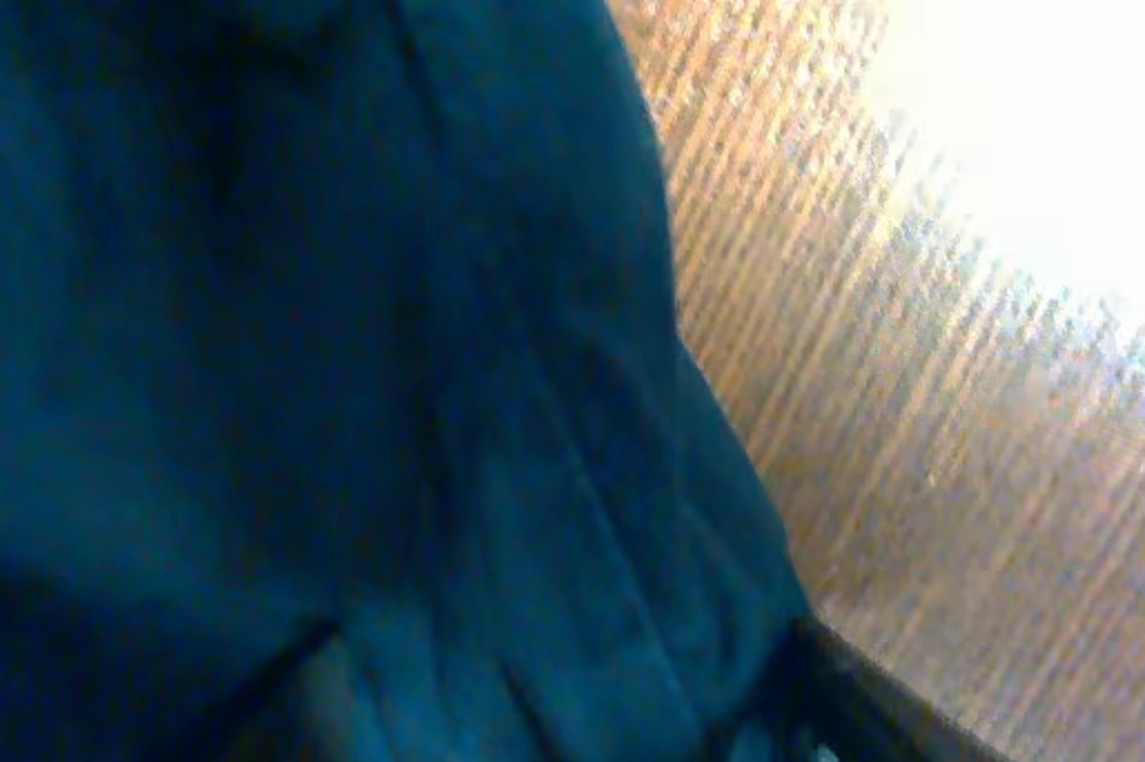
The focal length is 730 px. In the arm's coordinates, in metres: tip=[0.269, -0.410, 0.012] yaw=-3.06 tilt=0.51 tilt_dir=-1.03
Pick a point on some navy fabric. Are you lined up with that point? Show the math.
Navy fabric: pixel (279, 379)
Spot straight below the gripper: (583, 631)
Offset right in the image: about -0.049 m
Offset up in the image: about 0.036 m
Image right, in the arm's axes = (cos(yaw), sin(yaw)) = (cos(-3.06), sin(-3.06)) = (-0.997, -0.082)
Image up, in the arm's axes = (-sin(yaw), cos(yaw)) = (0.082, -0.997)
Move = offset right * image right + offset up * image up = -0.049 * (-0.997, -0.082) + 0.036 * (0.082, -0.997) = (0.052, -0.032) m
Target = tip + move = (0.269, -0.410) + (0.052, -0.032) = (0.321, -0.442) m
Length of the move = sqrt(0.052^2 + (-0.032)^2) = 0.061 m
Lined up (within 0.02 m)? 0.061 >= 0.02, so no
